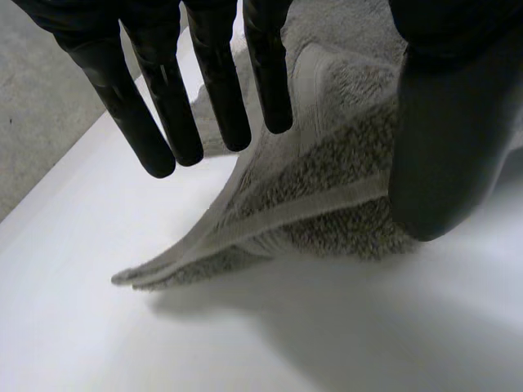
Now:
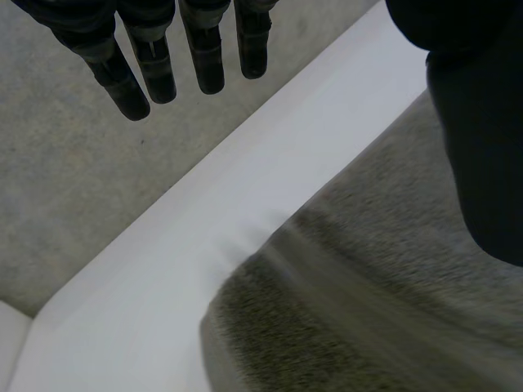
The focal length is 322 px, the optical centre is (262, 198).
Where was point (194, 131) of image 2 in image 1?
[69, 106]
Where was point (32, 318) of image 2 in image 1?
out of view
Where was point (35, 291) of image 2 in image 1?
out of view
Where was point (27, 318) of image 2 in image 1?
out of view
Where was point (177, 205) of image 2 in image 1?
[58, 182]
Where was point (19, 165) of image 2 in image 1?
out of view
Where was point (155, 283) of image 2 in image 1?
[35, 258]
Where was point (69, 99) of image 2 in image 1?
out of view
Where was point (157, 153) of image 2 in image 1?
[31, 132]
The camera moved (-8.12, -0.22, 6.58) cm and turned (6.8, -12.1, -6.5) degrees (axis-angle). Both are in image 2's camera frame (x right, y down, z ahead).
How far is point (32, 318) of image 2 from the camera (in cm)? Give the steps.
Same point in image 1: out of view, so can't triangulate
Depth ≈ 57.1 cm
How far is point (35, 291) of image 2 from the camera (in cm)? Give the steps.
Same point in image 1: out of view, so can't triangulate
Depth ≈ 57.3 cm
